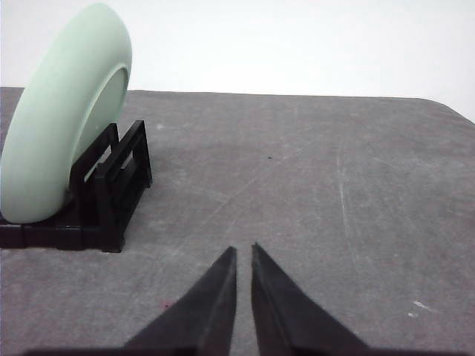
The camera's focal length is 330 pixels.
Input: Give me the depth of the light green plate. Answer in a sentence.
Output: The depth is 224 mm.
